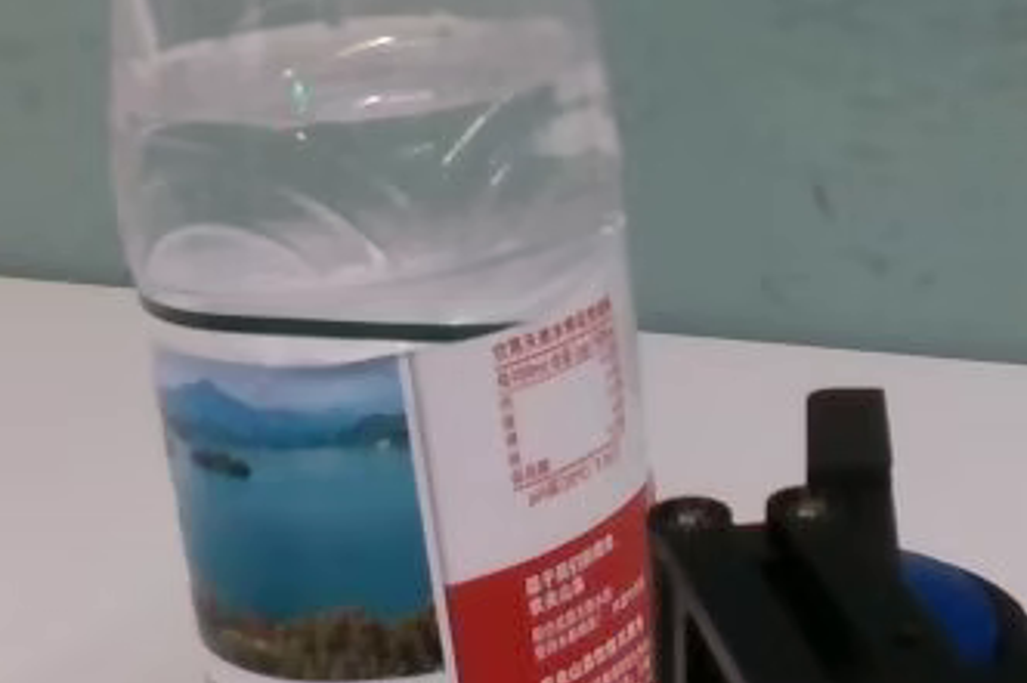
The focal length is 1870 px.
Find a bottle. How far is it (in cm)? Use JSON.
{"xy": [372, 211], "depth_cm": 21.8}
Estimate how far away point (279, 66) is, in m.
0.217
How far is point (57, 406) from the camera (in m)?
0.566
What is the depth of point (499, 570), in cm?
22.9
